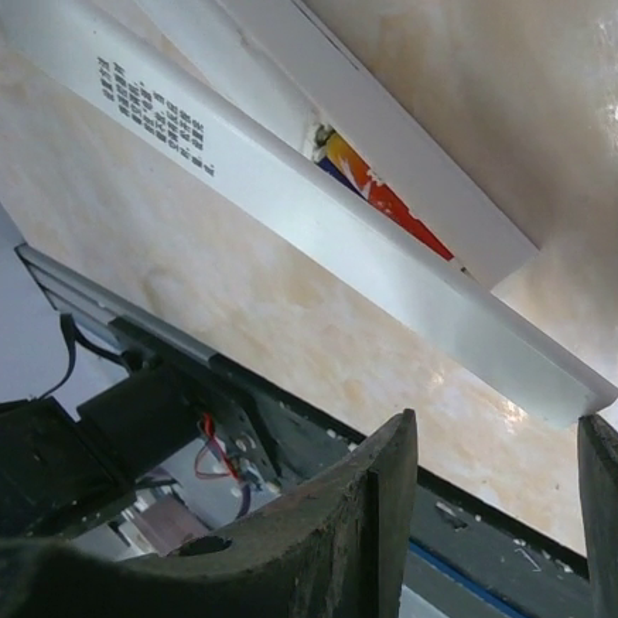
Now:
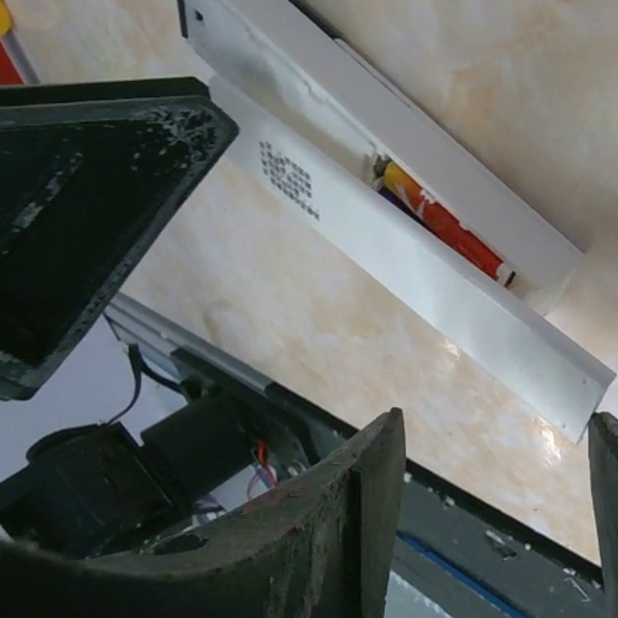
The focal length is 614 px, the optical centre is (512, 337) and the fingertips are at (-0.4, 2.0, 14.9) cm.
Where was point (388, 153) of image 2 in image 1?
[331, 123]
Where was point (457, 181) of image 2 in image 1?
[404, 160]
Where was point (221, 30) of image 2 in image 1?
out of view
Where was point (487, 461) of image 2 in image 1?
[434, 433]
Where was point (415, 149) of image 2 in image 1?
[358, 117]
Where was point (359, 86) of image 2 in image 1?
[300, 38]
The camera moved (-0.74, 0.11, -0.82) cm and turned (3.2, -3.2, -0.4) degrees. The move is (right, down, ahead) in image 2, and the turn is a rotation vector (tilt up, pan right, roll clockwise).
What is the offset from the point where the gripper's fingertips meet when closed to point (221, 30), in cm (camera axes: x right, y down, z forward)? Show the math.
In image 1: out of view, so can't triangulate
Depth by eye ≈ 18.1 cm
Right of the camera ≈ -8.7 cm
Down from the camera ≈ -9.2 cm
Offset = (right, down, depth) − fingertips = (-8.7, -9.2, 18.1) − (-0.4, 2.0, 14.9) = (-8.3, -11.2, 3.2) cm
Between the fingers? no
